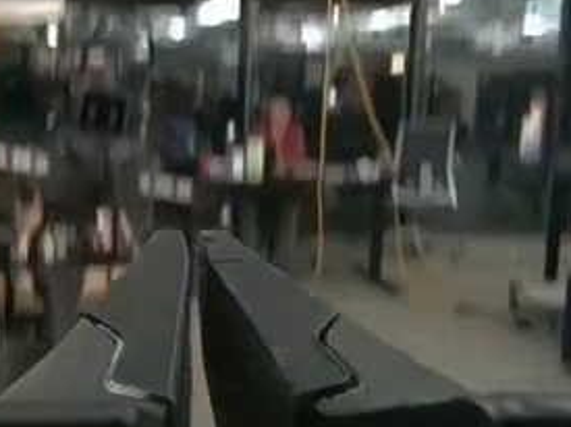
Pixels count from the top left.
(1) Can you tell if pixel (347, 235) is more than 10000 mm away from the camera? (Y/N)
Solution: N
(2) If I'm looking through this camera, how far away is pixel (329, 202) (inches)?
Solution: ~208.5 in
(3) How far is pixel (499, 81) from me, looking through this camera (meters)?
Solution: ~5.273 m
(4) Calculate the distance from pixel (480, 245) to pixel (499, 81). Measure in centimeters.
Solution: ~124.9 cm
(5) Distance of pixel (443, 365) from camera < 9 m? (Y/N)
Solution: Y
